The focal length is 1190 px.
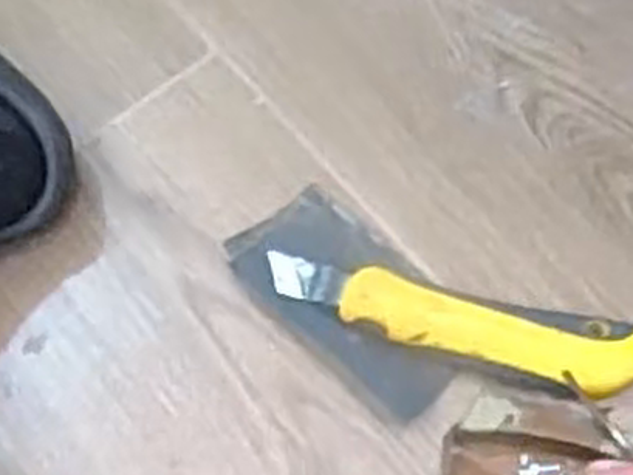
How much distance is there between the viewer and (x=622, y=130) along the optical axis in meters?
0.61

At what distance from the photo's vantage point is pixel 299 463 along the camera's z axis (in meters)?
0.54

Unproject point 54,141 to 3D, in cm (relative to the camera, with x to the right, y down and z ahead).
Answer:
(-12.6, -4.6, 56.7)

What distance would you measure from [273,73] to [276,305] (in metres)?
0.13

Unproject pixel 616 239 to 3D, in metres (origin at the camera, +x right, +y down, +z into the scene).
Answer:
(0.147, 0.001, 0.589)

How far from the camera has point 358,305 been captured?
0.55 metres

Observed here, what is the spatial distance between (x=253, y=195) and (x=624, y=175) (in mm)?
187

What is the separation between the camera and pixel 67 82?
0.63m

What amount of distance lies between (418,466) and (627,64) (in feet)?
0.81

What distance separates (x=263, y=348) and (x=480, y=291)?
0.11 metres

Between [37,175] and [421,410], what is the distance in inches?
8.24

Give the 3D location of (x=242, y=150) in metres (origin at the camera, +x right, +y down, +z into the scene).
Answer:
(-0.038, -0.045, 0.607)

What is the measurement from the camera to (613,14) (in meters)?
0.65

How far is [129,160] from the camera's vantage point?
609mm

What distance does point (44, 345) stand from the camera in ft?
1.88

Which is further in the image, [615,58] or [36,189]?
[615,58]

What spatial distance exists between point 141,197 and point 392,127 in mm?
133

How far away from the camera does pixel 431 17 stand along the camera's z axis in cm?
63.8

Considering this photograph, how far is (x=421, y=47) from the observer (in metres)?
0.63
